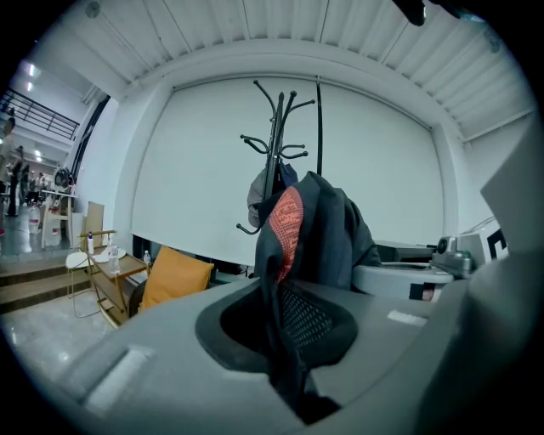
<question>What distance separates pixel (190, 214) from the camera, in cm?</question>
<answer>Estimated at 90.9 cm.</answer>
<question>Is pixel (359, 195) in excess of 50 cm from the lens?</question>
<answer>Yes</answer>
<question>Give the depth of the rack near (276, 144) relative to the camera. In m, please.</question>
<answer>Somewhere near 0.484 m.</answer>
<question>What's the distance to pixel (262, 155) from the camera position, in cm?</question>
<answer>Its depth is about 90.8 cm.</answer>
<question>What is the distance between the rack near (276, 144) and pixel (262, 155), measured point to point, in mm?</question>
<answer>My estimate is 464 mm.</answer>
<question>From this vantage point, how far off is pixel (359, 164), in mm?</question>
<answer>Estimated at 874 mm.</answer>
